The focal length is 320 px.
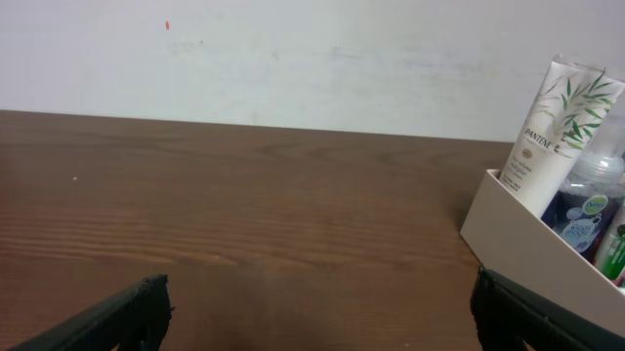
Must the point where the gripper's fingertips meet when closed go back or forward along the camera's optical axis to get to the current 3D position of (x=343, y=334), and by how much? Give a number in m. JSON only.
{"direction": "forward", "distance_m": 0.166}

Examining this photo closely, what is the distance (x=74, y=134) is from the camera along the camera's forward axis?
514 mm

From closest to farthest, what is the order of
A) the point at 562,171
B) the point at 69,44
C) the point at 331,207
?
the point at 562,171 < the point at 331,207 < the point at 69,44

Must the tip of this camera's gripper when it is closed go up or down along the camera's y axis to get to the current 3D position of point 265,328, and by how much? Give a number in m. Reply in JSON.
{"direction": "down", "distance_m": 0.091}

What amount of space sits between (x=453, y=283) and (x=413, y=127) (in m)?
0.371

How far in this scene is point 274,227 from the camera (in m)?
0.367

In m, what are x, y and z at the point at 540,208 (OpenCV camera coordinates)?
(0.216, 0.031, 0.301)

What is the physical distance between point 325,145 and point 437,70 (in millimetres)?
242

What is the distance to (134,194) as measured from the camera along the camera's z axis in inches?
15.52

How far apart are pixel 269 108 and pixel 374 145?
20.6 centimetres

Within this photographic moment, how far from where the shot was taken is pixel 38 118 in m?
0.550

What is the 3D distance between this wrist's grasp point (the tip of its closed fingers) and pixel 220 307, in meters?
0.211

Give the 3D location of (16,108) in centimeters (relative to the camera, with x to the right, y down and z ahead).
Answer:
(-54.0, -12.2, 56.7)

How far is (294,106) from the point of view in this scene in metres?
0.589

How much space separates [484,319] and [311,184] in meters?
0.376

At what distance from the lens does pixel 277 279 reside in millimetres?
304

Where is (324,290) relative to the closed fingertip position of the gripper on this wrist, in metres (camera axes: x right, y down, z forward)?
(0.010, 0.074, 0.204)

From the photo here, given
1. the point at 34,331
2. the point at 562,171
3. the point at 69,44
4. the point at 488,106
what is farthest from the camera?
the point at 488,106

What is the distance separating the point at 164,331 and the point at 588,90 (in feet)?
1.072

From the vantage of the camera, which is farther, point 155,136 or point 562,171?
point 155,136

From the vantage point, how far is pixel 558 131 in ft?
0.883

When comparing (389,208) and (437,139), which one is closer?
(389,208)

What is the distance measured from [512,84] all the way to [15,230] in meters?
0.761

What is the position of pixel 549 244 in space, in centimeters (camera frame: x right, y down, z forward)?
(19.0, 5.5, 25.4)

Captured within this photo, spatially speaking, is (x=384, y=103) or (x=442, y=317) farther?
(x=384, y=103)

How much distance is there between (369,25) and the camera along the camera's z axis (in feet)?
1.710

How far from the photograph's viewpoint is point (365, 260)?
13.22 inches
